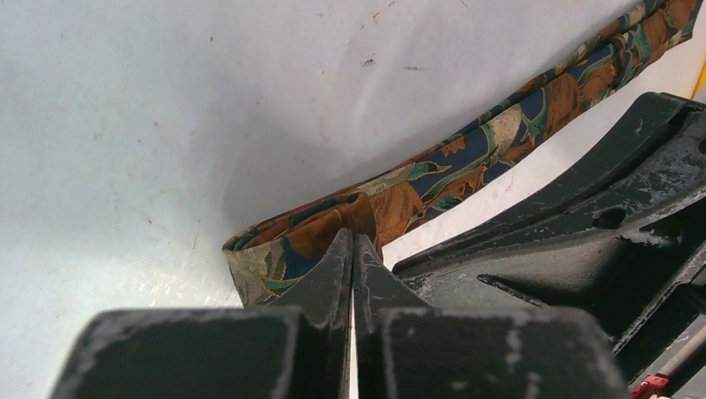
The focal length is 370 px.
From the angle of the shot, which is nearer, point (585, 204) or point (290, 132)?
point (585, 204)

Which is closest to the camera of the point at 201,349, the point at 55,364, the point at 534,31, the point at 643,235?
the point at 201,349

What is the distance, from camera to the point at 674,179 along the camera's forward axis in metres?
0.10

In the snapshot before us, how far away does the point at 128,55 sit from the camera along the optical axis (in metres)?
0.12

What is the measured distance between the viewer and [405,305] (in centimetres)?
7.9

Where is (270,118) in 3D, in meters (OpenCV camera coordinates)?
(-0.035, -0.035, 0.157)

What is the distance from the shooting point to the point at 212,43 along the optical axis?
0.14m

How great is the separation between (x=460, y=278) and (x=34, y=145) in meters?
0.15

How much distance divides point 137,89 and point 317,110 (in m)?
0.07

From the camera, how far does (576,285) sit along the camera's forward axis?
0.13 meters

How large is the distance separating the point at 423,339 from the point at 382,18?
0.18 m

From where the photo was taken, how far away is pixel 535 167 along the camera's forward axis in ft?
1.00

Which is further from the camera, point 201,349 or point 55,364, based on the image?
point 55,364

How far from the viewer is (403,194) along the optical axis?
198 mm

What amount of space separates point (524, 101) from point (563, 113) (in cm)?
6.0

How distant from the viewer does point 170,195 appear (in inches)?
5.55

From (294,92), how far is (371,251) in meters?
0.08

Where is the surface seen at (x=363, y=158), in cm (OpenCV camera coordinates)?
(0.5, -2.2, 19.3)

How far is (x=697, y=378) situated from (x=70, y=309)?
0.690ft

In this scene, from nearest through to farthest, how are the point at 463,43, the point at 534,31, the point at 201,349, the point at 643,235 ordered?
the point at 201,349, the point at 643,235, the point at 463,43, the point at 534,31

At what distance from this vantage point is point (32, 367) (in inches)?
5.05

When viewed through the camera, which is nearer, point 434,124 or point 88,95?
point 88,95

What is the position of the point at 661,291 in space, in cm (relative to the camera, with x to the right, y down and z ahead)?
(9.6, 2.9, 11.2)
